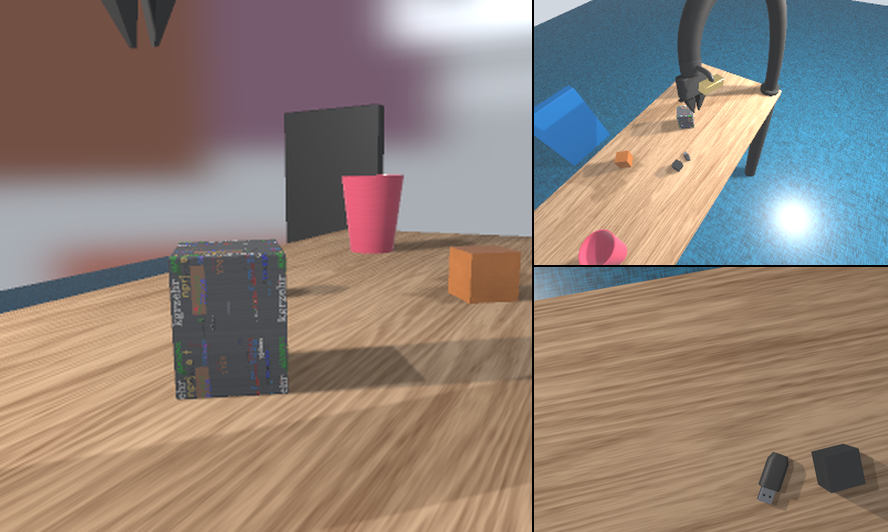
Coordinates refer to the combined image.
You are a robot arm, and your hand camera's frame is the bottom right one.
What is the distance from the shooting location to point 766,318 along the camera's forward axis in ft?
1.10

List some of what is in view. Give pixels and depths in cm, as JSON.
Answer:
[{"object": "plug", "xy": [772, 477], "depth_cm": 32.8}, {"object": "block", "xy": [838, 467], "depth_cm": 31.4}]

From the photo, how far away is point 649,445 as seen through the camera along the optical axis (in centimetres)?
32.8

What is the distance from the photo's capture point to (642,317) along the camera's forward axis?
0.33 m

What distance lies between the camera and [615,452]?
32.6 cm

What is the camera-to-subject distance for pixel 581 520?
0.32 meters

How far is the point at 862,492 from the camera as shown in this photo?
34.7 cm

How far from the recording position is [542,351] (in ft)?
1.04

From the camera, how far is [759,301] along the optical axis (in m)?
0.33

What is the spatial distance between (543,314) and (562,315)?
1.4cm

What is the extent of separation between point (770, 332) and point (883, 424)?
0.13 m

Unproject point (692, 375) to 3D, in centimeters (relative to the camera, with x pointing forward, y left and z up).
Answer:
(33.0, 1.5, 1.9)

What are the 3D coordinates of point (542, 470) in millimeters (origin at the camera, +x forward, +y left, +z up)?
(320, 130, -55)
